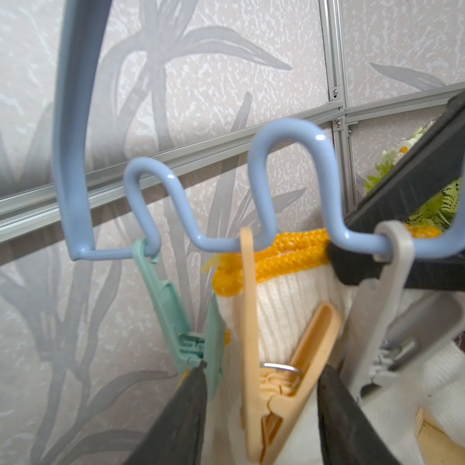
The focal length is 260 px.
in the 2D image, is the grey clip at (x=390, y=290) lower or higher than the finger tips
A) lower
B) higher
B) higher
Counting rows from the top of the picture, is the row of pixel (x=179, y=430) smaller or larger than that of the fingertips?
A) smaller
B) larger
B) larger
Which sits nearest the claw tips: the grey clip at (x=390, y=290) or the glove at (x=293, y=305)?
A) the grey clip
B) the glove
B) the glove
